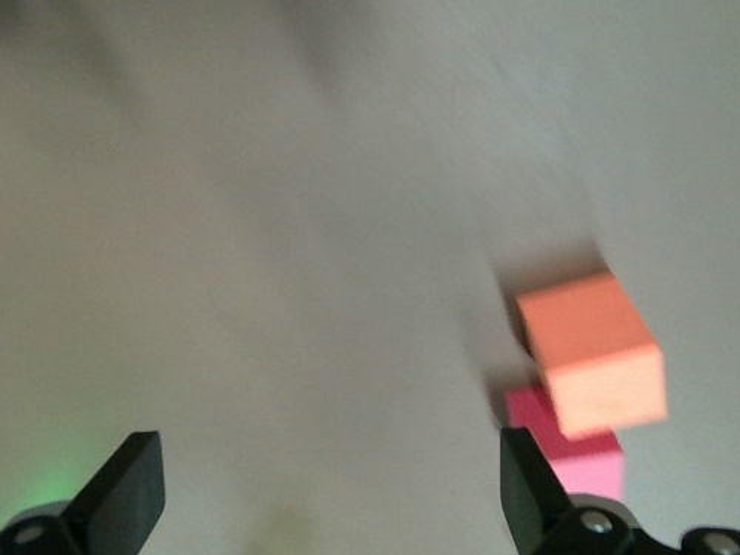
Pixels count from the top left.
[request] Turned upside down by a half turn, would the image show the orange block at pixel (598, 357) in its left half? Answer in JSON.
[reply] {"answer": "yes"}
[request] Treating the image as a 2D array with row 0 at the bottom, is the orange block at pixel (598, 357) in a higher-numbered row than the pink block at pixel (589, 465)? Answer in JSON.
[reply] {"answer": "yes"}
